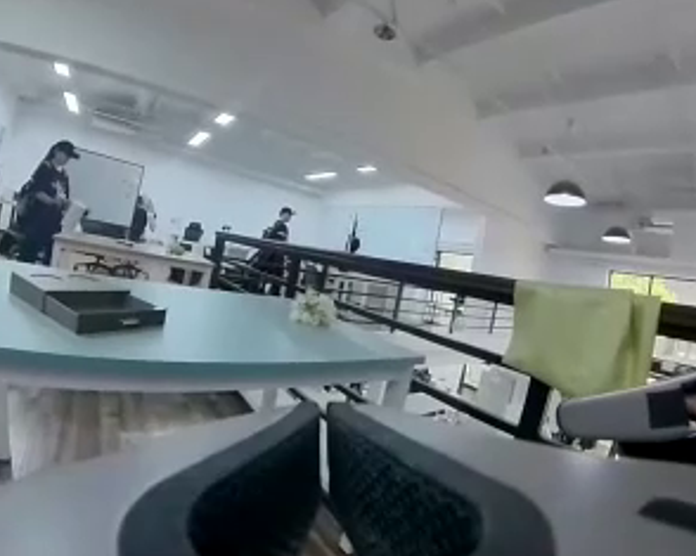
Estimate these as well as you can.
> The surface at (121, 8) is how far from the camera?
2.136m
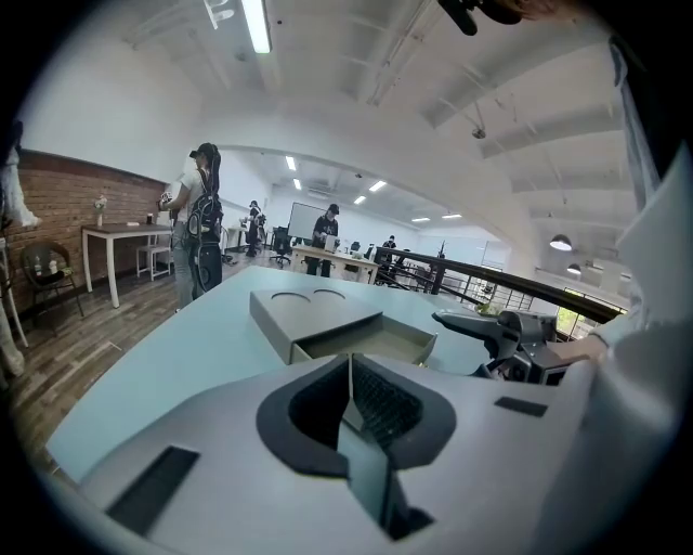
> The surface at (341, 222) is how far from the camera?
5.647m
